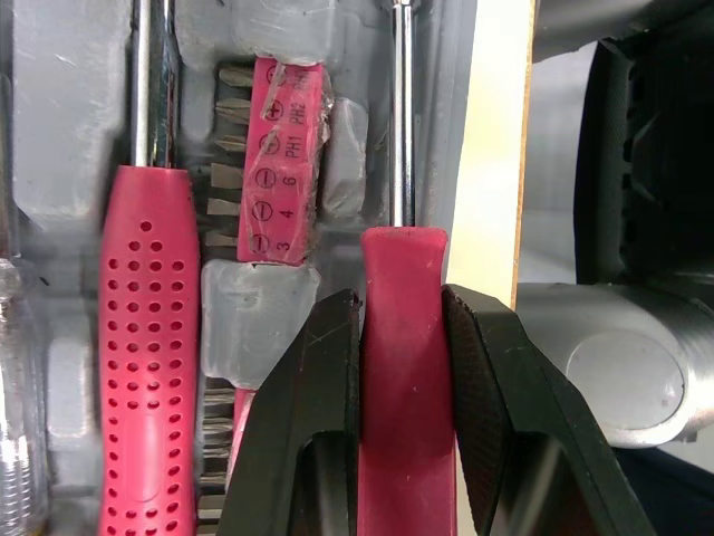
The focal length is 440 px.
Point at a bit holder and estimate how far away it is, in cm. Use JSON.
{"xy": [285, 156], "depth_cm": 10.3}
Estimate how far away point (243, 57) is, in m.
0.101
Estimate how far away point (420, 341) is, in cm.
8.4
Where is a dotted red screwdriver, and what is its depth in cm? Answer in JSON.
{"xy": [150, 334], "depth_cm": 9.6}
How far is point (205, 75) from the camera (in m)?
0.101
